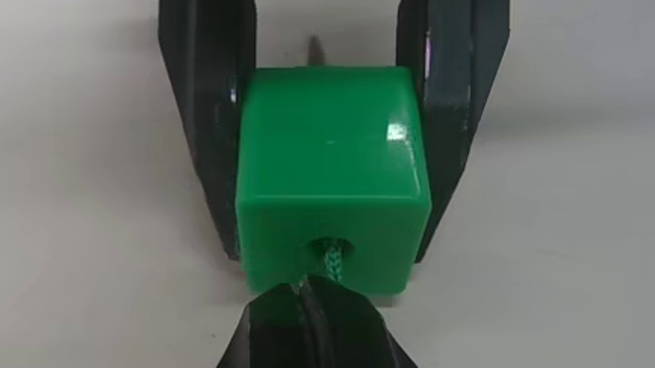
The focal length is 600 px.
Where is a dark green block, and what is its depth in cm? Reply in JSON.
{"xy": [333, 180], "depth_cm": 9.2}
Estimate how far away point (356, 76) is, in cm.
10.3
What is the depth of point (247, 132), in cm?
9.9
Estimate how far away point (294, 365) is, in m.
0.069
